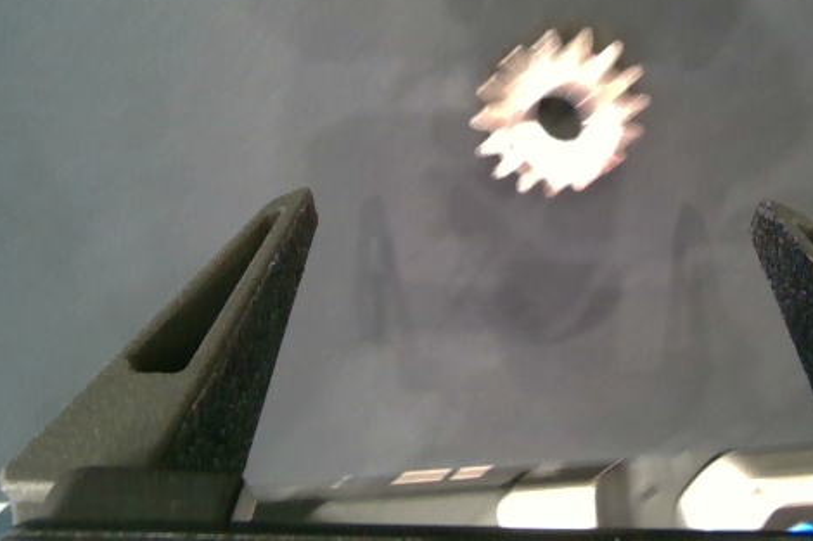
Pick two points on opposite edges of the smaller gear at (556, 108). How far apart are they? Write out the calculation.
Real size ≈ 4.0 cm
Opposite edges: (511, 51), (606, 170)
Size in pixels = sqrt((606 - 511)^2 + (170 - 51)^2) = 152 px
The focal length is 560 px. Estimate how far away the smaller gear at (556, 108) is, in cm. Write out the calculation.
Depth = focal length * real size / size in pixels = 560 * 4.0 / 152 = 14.7 cm
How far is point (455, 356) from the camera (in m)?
0.221
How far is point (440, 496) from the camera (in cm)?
33.5
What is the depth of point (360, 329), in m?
0.213
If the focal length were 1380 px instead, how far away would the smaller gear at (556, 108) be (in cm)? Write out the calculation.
Depth = focal length * real size / size in pixels = 1380 * 4.0 / 152 = 36.3 cm
